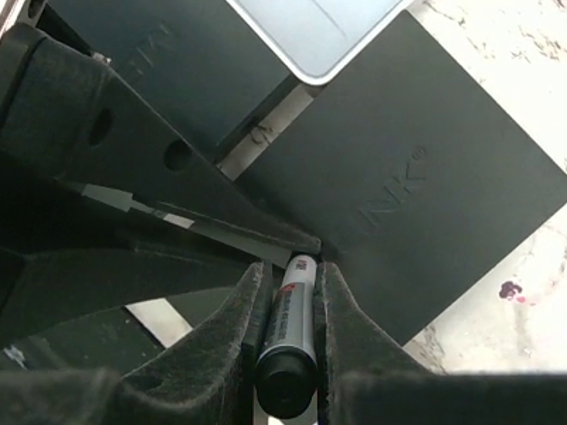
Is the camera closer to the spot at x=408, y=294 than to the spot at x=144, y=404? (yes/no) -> no
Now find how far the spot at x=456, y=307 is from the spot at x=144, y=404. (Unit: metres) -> 0.224
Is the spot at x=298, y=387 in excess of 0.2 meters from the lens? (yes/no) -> no
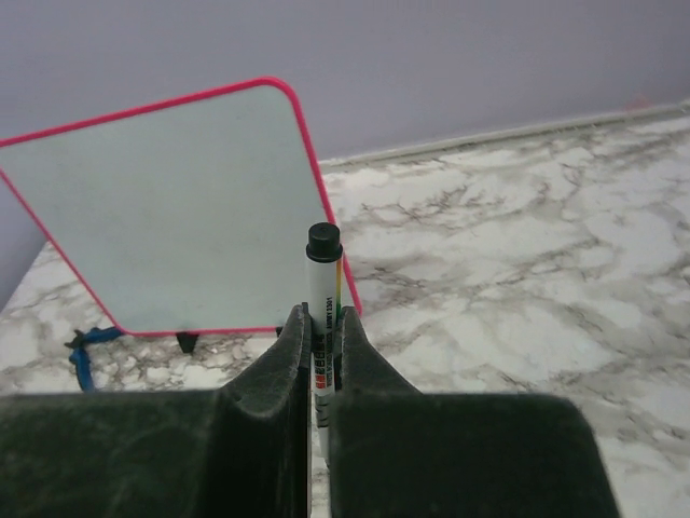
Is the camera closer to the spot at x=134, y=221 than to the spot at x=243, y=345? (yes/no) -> yes
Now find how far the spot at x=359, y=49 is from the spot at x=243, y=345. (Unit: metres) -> 0.420
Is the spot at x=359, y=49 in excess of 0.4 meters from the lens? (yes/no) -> yes
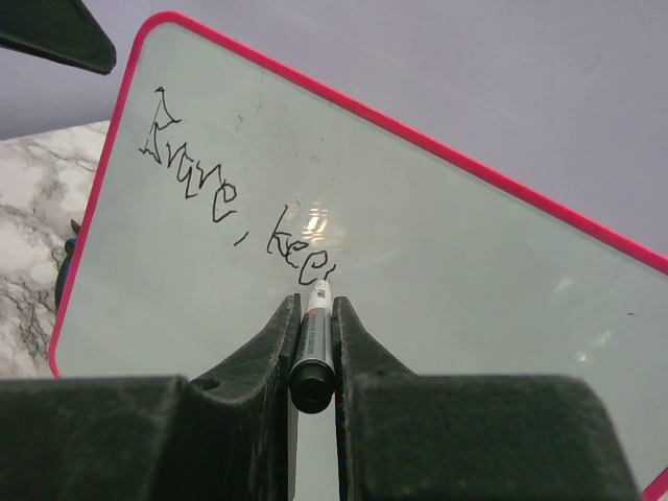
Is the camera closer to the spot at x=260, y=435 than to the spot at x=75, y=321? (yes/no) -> yes
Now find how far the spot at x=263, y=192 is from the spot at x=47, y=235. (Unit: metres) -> 0.352
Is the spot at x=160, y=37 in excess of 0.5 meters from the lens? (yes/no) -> no
